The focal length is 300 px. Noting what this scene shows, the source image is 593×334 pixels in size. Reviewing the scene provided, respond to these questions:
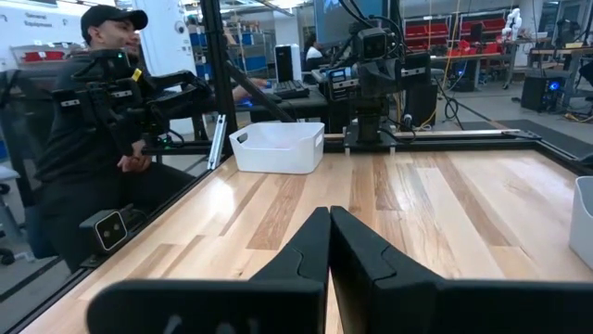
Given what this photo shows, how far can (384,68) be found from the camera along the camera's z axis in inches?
20.89

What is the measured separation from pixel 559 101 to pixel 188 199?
17.490ft

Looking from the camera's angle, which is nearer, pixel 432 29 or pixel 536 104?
pixel 536 104

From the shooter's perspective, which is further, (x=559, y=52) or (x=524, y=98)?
(x=524, y=98)

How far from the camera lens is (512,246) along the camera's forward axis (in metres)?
0.37

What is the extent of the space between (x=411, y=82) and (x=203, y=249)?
1.507 feet

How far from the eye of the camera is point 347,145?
2.414ft

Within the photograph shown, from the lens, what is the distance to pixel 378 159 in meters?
0.69

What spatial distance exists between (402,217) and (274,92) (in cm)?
94.6

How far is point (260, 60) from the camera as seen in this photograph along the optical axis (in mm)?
4611

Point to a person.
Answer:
[69,148]

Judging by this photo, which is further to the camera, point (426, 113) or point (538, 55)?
point (538, 55)

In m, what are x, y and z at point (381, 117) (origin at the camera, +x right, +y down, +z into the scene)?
(0.197, -0.126, 0.735)

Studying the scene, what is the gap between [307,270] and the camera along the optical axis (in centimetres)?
6.2

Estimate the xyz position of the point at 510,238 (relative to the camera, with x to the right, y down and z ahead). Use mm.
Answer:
(270, 90, 385)

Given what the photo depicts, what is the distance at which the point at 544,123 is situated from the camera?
12.129 feet

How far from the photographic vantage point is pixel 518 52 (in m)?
4.59

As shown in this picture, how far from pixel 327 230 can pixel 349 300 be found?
19 millimetres
